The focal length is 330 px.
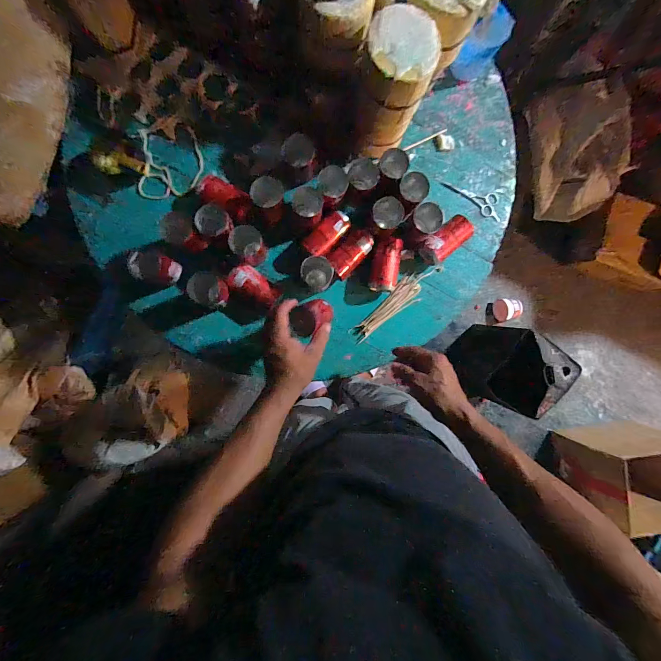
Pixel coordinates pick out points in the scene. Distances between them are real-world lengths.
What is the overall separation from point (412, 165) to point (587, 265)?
1.200m

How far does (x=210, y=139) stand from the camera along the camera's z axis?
0.643 metres

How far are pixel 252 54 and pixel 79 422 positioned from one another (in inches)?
45.31

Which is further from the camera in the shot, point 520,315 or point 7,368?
point 520,315

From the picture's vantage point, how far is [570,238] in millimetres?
1418

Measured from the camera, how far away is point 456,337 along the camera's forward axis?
4.747ft

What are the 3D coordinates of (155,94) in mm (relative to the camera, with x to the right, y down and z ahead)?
(-326, -440, 623)

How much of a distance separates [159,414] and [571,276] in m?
1.742

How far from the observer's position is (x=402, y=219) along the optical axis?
0.596 metres

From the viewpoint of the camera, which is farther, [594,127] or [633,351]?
[633,351]

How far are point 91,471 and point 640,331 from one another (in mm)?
2180

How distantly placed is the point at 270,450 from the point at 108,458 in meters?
0.847

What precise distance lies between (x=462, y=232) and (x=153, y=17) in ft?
2.184

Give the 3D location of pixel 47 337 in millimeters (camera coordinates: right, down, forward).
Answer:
(-819, 20, 968)

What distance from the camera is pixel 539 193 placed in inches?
50.30

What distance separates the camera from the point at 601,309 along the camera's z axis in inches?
57.10

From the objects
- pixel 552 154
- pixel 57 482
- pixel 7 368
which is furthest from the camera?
pixel 552 154

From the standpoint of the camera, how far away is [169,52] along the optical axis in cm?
61.2

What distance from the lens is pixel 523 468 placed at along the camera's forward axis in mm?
410

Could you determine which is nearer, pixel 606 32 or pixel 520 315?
pixel 606 32

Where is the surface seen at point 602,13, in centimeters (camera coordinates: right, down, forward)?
(77.5, -90.5, 95.4)

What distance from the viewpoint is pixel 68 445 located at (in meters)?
1.061

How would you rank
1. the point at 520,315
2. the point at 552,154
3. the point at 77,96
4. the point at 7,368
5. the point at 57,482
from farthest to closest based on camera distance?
the point at 520,315, the point at 552,154, the point at 57,482, the point at 7,368, the point at 77,96
